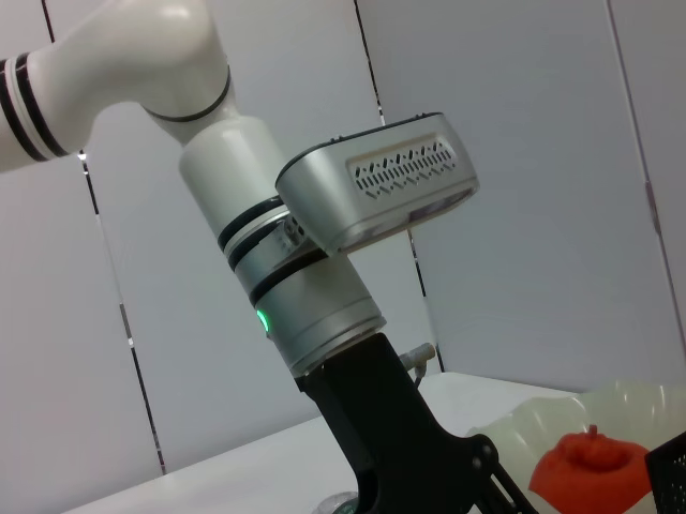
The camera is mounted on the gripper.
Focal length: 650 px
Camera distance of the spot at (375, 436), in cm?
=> 30.5 cm
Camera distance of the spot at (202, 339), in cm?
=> 84.3 cm
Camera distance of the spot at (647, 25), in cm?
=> 54.8 cm
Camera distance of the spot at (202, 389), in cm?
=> 84.0 cm
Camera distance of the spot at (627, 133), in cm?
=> 59.0 cm
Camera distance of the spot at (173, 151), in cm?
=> 83.8 cm
